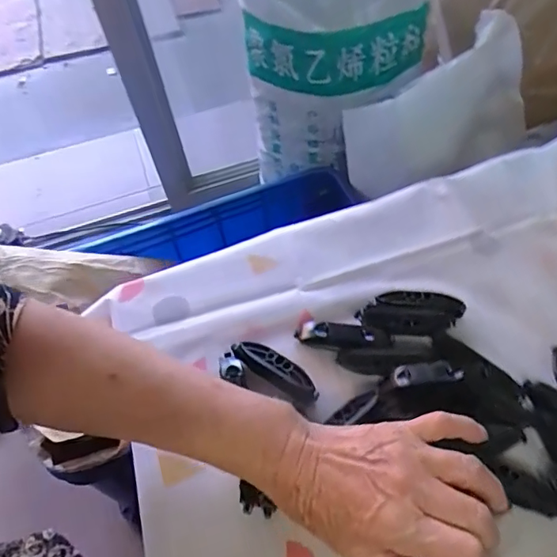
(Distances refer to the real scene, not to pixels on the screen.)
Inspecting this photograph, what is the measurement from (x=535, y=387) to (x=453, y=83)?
0.55m

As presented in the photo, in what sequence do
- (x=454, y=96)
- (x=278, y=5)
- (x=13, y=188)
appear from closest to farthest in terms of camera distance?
(x=454, y=96), (x=278, y=5), (x=13, y=188)

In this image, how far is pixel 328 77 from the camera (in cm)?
85.0

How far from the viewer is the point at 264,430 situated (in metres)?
0.32

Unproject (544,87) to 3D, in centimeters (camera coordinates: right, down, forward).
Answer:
(53.4, -38.3, 96.8)

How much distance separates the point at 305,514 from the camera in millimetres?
306

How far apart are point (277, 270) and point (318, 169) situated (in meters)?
0.54

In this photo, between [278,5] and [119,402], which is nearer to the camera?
[119,402]

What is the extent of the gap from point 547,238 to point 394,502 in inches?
12.14

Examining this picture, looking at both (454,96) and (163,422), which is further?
(454,96)

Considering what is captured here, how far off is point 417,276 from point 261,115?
2.079 feet

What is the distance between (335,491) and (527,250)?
29.6cm

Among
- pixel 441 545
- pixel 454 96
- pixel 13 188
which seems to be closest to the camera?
pixel 441 545

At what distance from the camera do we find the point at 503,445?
0.36m

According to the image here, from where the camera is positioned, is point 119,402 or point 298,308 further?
point 298,308

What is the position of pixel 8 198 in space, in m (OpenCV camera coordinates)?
(-0.790, -0.236, 1.493)

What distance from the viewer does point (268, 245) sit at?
0.48 meters

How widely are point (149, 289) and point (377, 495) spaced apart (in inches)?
10.99

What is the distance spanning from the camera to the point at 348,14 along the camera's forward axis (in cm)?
93.9

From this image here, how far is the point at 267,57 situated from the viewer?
852 millimetres

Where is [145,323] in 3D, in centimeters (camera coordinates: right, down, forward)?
(-11.8, 4.0, 45.4)

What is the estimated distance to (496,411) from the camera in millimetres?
366

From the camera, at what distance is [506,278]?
1.457 ft
